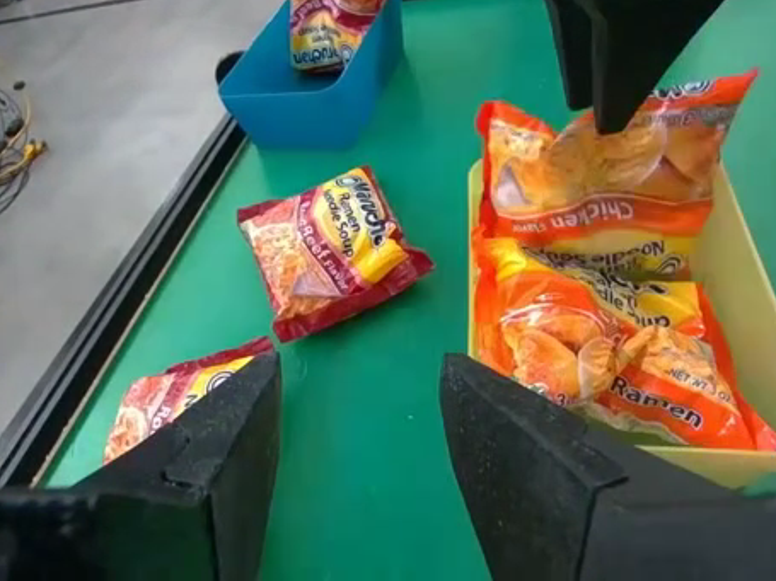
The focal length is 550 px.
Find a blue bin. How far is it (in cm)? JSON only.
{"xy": [297, 111], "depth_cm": 47.0}
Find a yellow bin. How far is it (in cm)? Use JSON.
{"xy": [771, 370], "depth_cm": 22.8}
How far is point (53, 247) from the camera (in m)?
2.121
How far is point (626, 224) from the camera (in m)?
0.279
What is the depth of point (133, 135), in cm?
245.5
